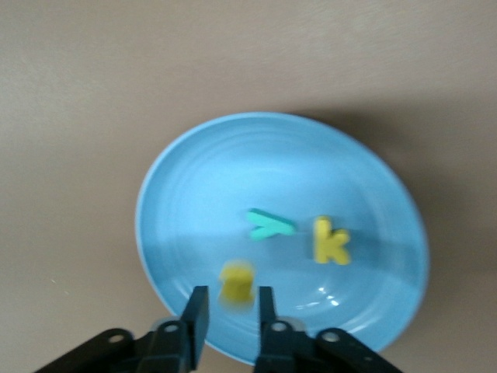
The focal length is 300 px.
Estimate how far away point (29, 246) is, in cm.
30.4
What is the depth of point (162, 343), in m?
0.106
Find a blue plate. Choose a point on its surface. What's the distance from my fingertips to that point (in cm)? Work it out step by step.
Where the fingertips would meet: pixel (232, 303), depth ≈ 16.4 cm
Blue plate: pixel (203, 179), depth ≈ 21.4 cm
Forward = object depth − fingertip depth = 21.4 − 16.4 = 5.0 cm
Right of the fingertips ≈ -2.4 cm
Down from the fingertips ≈ -7.0 cm
Straight-line distance = √(forward² + right² + down²) = √(5.0² + (-2.4)² + (-7.0)²) = 8.9 cm
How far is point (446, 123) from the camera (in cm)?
17.0
